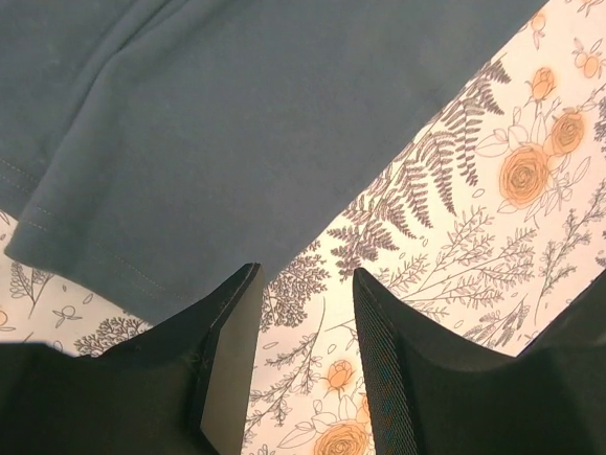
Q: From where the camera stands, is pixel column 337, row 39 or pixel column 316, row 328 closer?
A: pixel column 337, row 39
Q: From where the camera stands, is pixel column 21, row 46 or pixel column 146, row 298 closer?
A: pixel column 21, row 46
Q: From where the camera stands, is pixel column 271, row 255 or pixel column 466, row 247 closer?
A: pixel column 271, row 255
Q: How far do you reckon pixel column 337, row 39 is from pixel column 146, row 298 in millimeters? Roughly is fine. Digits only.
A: 163
